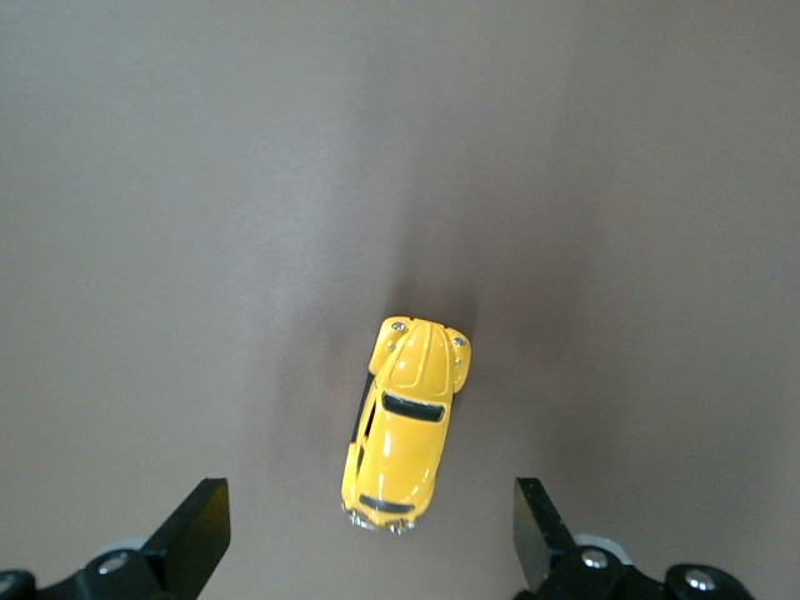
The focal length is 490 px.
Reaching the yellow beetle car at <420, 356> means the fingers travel 0.7 inches right, 1.3 inches up and 2.3 inches forward.
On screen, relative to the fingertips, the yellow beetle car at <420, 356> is higher.
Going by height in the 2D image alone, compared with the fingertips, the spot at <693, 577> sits lower.
